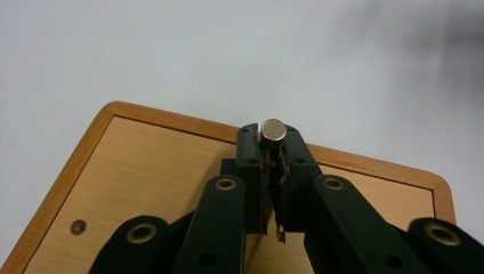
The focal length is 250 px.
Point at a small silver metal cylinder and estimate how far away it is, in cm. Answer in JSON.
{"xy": [272, 130], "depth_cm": 8.8}
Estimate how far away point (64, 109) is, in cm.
16.2
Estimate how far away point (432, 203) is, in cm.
13.6
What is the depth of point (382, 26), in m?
0.22
